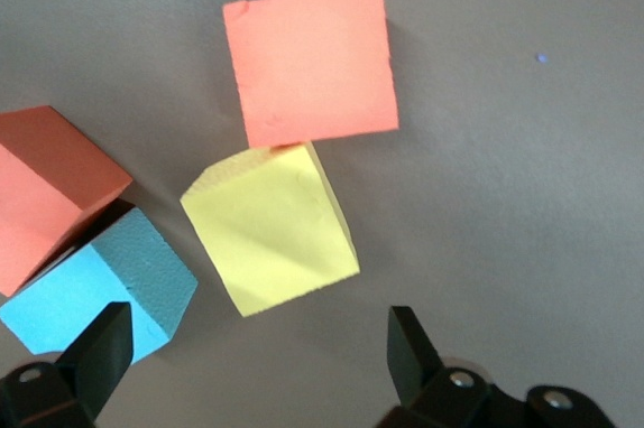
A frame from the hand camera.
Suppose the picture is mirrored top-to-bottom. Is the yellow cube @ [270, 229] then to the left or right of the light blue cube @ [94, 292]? Right
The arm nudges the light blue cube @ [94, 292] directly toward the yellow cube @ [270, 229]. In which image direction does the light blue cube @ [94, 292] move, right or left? Right
